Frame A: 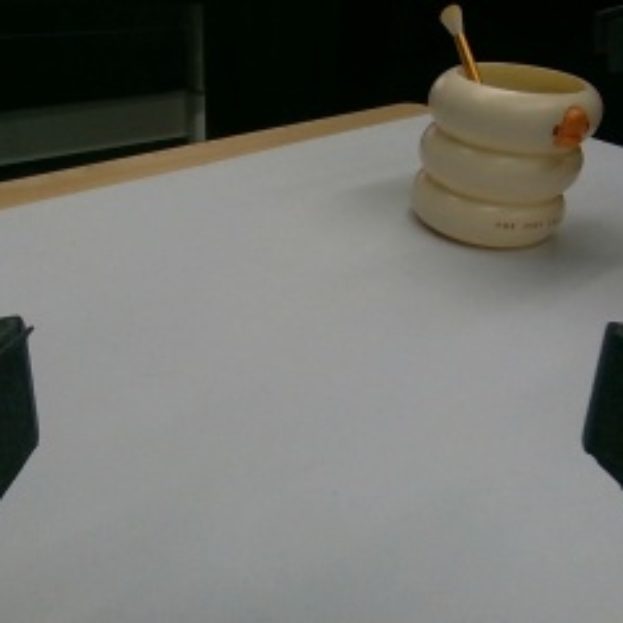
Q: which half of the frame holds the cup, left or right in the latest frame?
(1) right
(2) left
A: 1
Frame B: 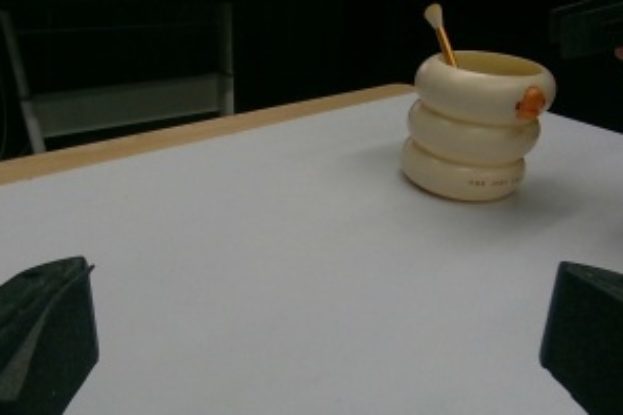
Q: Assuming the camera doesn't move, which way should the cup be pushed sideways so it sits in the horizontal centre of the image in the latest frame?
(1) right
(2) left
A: 2
